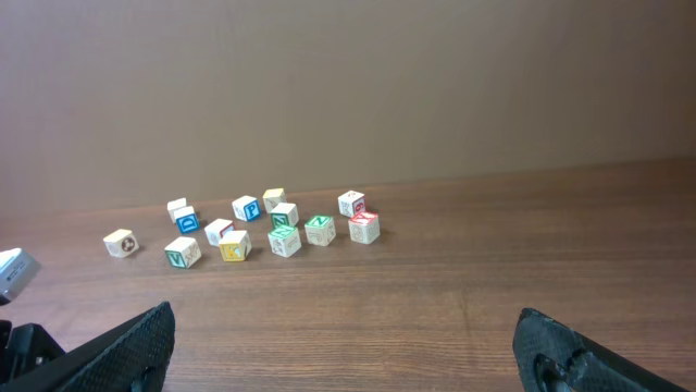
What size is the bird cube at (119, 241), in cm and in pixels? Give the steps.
Physical size: about 3.9 cm
Edges: (115, 232), (127, 255)
Size in pixels = sqrt((127 - 115)^2 + (255 - 232)^2) = 26 px
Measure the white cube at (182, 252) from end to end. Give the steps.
Physical size: about 4.2 cm
Edges: (170, 261), (196, 244)
Size in pixels = sqrt((196 - 170)^2 + (261 - 244)^2) = 31 px
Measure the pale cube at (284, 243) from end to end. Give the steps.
Physical size: about 4.0 cm
Edges: (284, 225), (284, 256)
Size in pixels = 256 - 225 = 31 px
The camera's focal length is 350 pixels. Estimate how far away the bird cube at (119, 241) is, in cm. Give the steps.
Depth = focal length * physical size / size in pixels = 350 * 3.9 / 26 = 52.5 cm
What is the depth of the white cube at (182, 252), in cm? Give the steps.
Depth = focal length * physical size / size in pixels = 350 * 4.2 / 31 = 47.4 cm
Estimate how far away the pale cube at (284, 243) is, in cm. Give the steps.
Depth = focal length * physical size / size in pixels = 350 * 4.0 / 31 = 45.2 cm
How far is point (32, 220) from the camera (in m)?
0.712
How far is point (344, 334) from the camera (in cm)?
33.3
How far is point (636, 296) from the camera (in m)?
0.323
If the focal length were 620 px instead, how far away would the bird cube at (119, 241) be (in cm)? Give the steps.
Depth = focal length * physical size / size in pixels = 620 * 3.9 / 26 = 93.0 cm
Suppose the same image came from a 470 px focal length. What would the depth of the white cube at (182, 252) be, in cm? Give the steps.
Depth = focal length * physical size / size in pixels = 470 * 4.2 / 31 = 63.7 cm
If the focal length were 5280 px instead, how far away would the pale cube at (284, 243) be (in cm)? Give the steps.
Depth = focal length * physical size / size in pixels = 5280 * 4.0 / 31 = 681.3 cm
